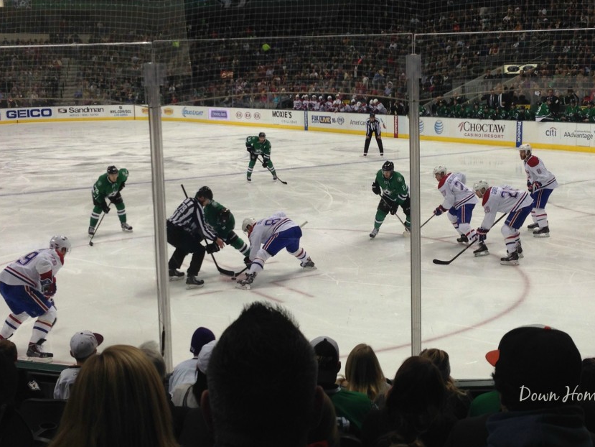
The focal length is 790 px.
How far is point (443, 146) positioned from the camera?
17627mm

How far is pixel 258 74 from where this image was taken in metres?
5.19

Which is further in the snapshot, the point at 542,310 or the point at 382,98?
the point at 542,310

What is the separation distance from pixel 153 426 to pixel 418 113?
117 inches

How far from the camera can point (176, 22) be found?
12900 mm

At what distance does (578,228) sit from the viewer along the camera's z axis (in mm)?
10007

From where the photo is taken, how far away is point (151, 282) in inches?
311

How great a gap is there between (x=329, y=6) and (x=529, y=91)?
9042mm

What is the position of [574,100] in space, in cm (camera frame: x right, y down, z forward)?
(508, -224, 1444)

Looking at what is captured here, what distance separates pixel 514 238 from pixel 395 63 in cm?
439

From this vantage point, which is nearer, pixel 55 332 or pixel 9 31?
pixel 55 332

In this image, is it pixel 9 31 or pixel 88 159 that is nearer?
pixel 9 31

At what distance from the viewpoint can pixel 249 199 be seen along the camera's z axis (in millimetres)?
12395

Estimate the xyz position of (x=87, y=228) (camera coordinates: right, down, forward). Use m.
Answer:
(-2.77, 0.06, 10.52)

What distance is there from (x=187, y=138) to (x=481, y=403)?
1944cm

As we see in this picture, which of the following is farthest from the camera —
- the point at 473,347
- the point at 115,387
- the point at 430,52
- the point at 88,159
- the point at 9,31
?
the point at 88,159

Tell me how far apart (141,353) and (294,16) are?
14.2 metres

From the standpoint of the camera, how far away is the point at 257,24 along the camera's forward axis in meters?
16.4

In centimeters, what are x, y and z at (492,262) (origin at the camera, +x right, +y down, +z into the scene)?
(213, 43, 862)

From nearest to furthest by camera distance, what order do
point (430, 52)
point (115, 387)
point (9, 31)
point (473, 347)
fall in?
point (115, 387), point (430, 52), point (473, 347), point (9, 31)

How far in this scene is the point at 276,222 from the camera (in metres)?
7.86

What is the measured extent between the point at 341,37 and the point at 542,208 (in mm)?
5741

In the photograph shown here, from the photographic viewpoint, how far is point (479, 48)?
507cm
